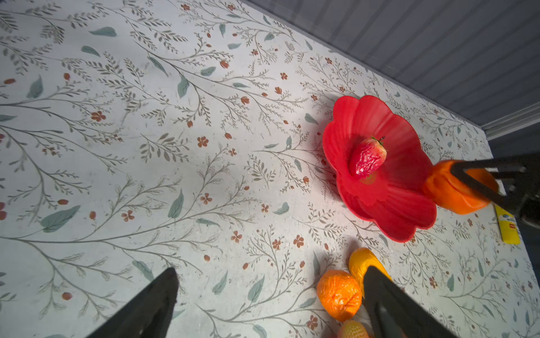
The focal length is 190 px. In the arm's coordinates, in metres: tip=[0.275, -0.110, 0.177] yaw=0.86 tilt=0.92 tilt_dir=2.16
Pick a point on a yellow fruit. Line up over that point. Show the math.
Yellow fruit: at (362, 258)
Going straight down, the gripper lands at: (223, 265)
Offset right in the picture ≈ 0.192 m
Offset up in the picture ≈ 0.006 m
Picture right, in the arm's axes = (cos(yaw), sin(yaw)) = (cos(0.86), sin(0.86)) = (0.652, 0.758)
Picture up, in the arm's axes = (-sin(yaw), cos(yaw)) = (-0.758, 0.652)
Move = offset right · picture right + offset up · picture up = 0.192 · (0.652, 0.758) + 0.006 · (-0.758, 0.652) = (0.121, 0.149) m
Goal = tip + move = (0.275, -0.110) + (0.121, 0.149) = (0.396, 0.039) m
Length of the move = √(0.121² + 0.149²) = 0.192 m
Lined up to begin with (within 0.02 m)? 0.192 ≥ 0.02, so no
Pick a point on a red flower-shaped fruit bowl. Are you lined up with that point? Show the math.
Red flower-shaped fruit bowl: at (385, 198)
Going straight down, the gripper lands at: (223, 265)
Offset right in the picture ≈ 0.298 m
Offset up in the picture ≈ 0.103 m
Picture right, in the arm's axes = (cos(yaw), sin(yaw)) = (cos(0.86), sin(0.86)) = (0.652, 0.758)
Picture up, in the arm's axes = (-sin(yaw), cos(yaw)) = (-0.758, 0.652)
Move = offset right · picture right + offset up · picture up = 0.298 · (0.652, 0.758) + 0.103 · (-0.758, 0.652) = (0.116, 0.293) m
Goal = tip + move = (0.275, -0.110) + (0.116, 0.293) = (0.391, 0.183) m
Length of the move = √(0.116² + 0.293²) = 0.315 m
Lined up (within 0.02 m)? 0.315 ≥ 0.02, so no
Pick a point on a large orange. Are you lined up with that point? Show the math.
Large orange: at (338, 288)
Going straight down, the gripper lands at: (223, 265)
Offset right in the picture ≈ 0.139 m
Offset up in the picture ≈ -0.025 m
Picture right, in the arm's axes = (cos(yaw), sin(yaw)) = (cos(0.86), sin(0.86)) = (0.652, 0.758)
Picture up, in the arm's axes = (-sin(yaw), cos(yaw)) = (-0.758, 0.652)
Move = offset right · picture right + offset up · picture up = 0.139 · (0.652, 0.758) + (-0.025) · (-0.758, 0.652) = (0.110, 0.089) m
Goal = tip + move = (0.275, -0.110) + (0.110, 0.089) = (0.385, -0.021) m
Length of the move = √(0.110² + 0.089²) = 0.141 m
Lined up (within 0.02 m)? 0.141 ≥ 0.02, so no
